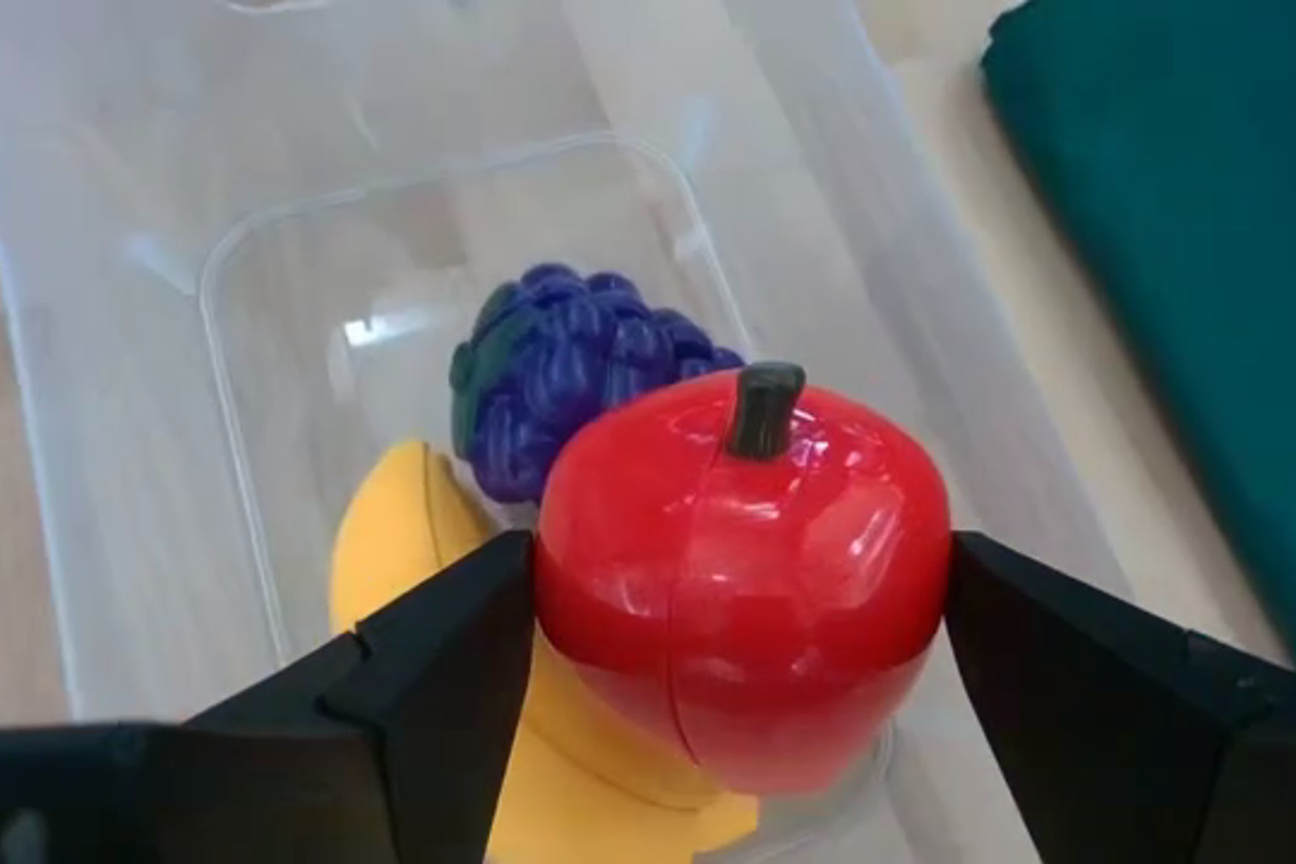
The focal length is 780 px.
1. How far would I have to move to get from the red fruit seen at (747,536) to the tupperware seen at (267,178) in a straight line?
16.3 cm.
2. Jaw opening for the red fruit?
5.3 cm.
3. Estimate the distance between the camera and the tupperware.
18.7 cm.
